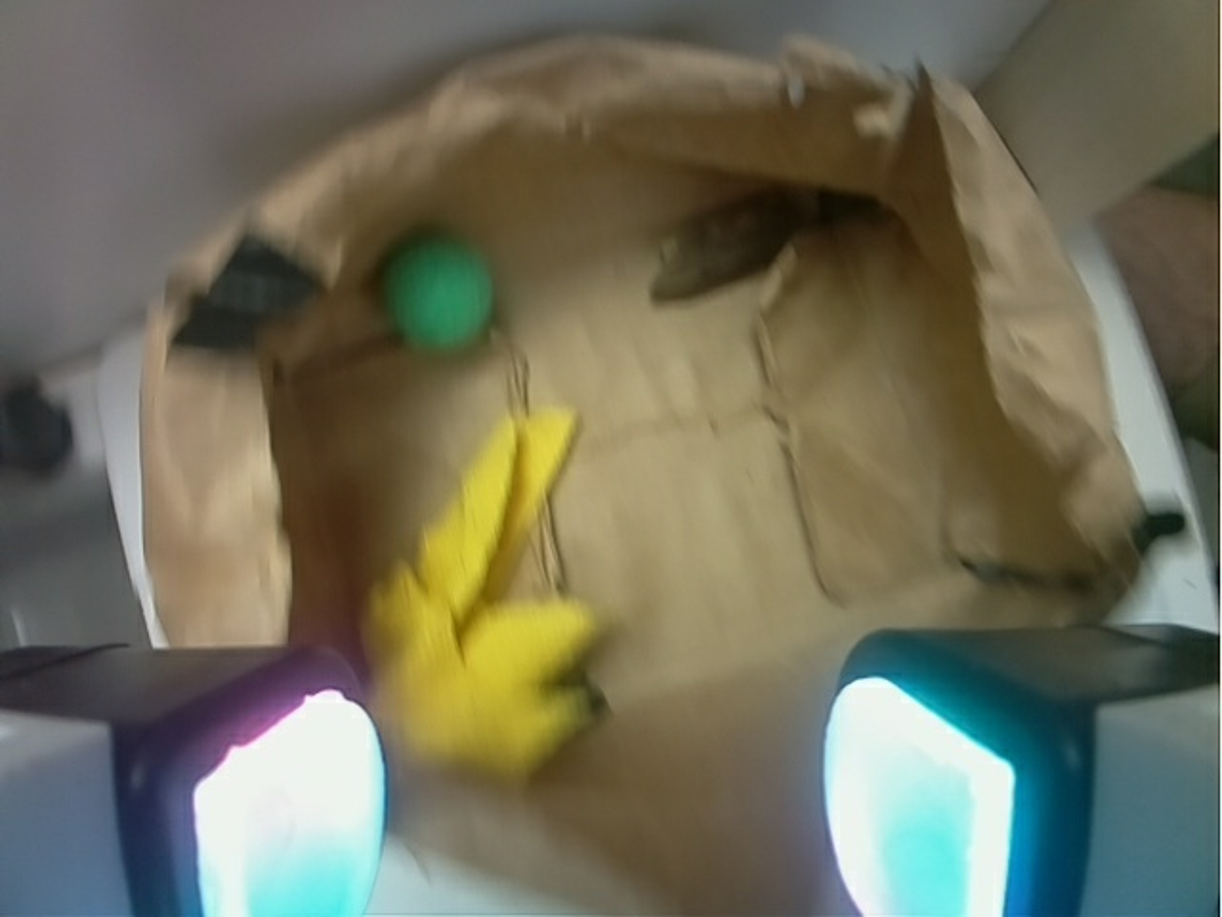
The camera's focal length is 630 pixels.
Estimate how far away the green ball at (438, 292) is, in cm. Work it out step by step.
Actual span ~ 3.9 cm
Edges: (438, 235), (438, 348)
Apparent span = 348 - 235 = 113 px
Depth = focal length * actual span / apparent span = 630 * 3.9 / 113 = 21.7 cm
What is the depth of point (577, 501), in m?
0.251
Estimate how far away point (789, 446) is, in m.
0.251
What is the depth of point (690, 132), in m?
0.183
